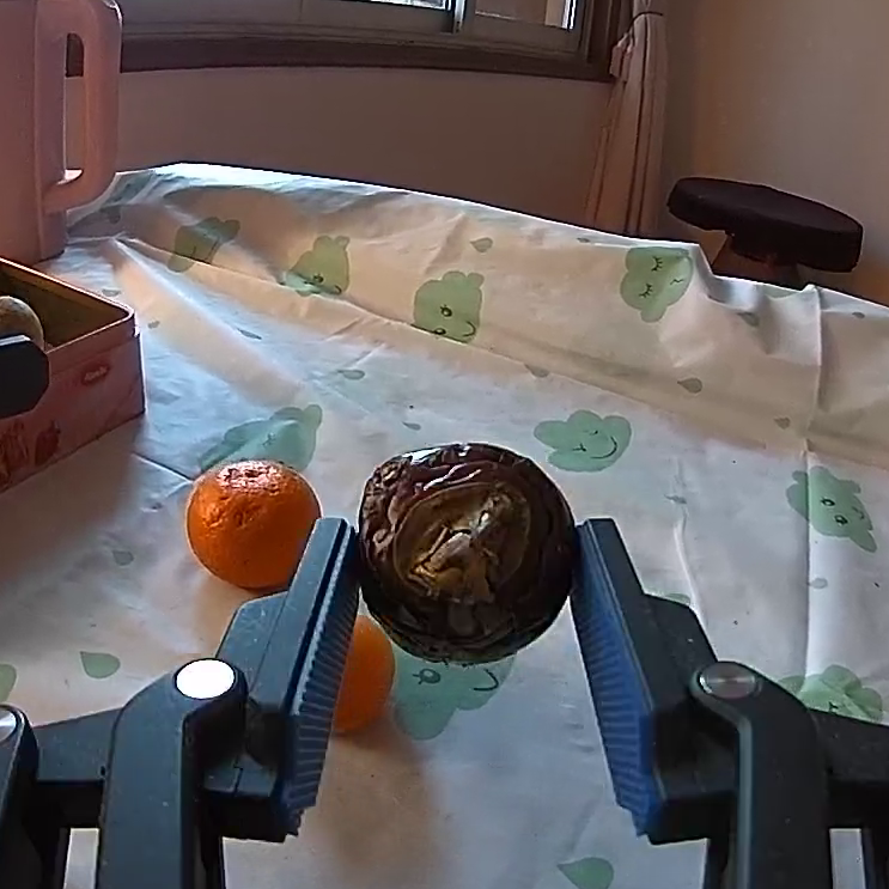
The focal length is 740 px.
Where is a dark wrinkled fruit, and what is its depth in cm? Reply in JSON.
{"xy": [466, 549], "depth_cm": 10.5}
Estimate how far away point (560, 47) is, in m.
2.170
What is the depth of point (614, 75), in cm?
228.2
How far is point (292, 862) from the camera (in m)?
0.142
